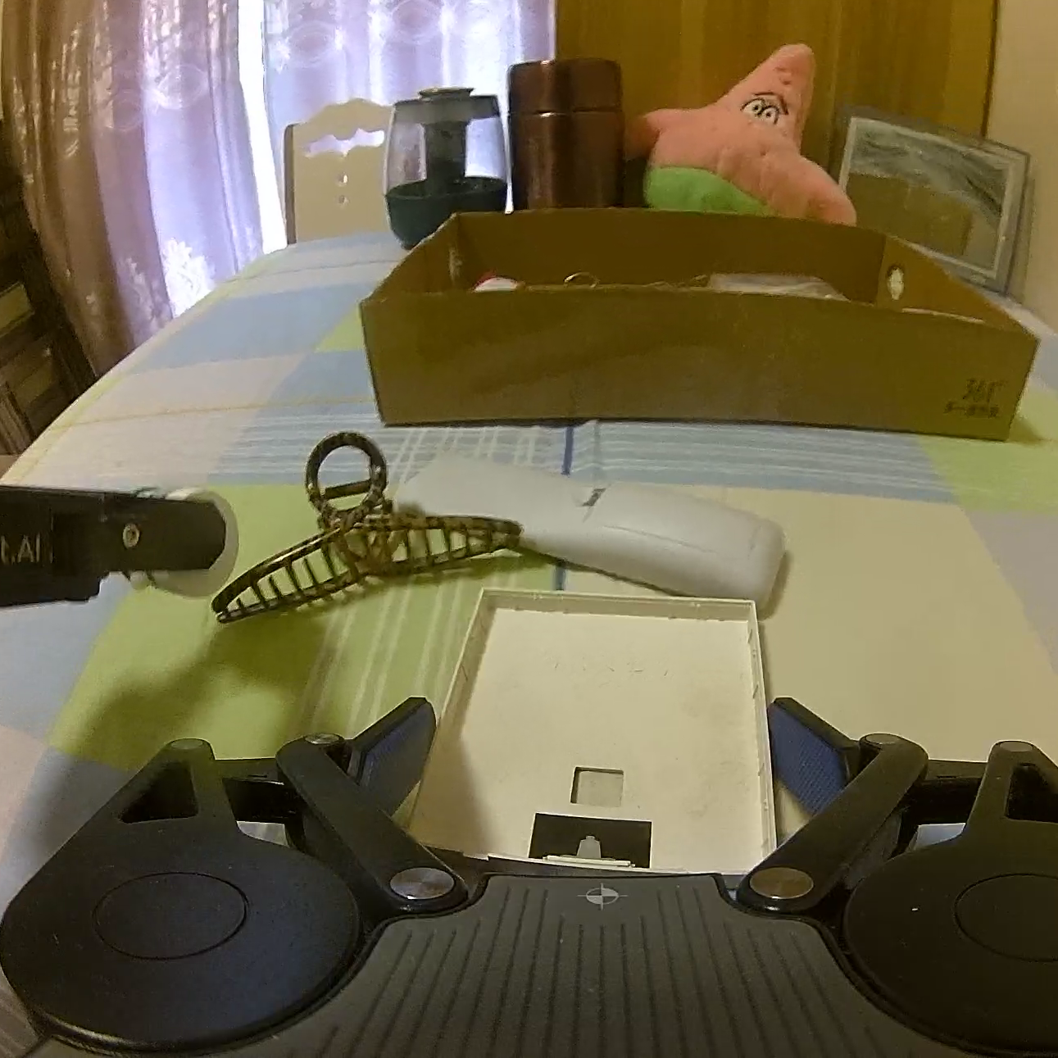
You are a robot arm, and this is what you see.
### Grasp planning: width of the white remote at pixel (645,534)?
The span of the white remote at pixel (645,534) from edge to edge is 29 millimeters.

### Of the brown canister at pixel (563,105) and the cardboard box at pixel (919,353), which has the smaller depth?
Between the brown canister at pixel (563,105) and the cardboard box at pixel (919,353), the one more in the foreground is the cardboard box.

